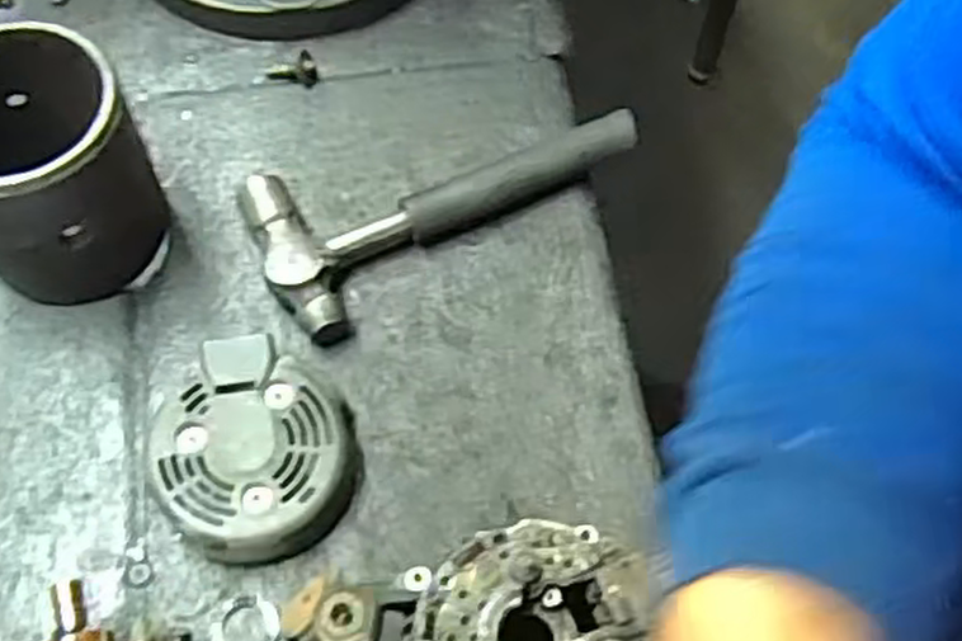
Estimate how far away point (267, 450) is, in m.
0.511
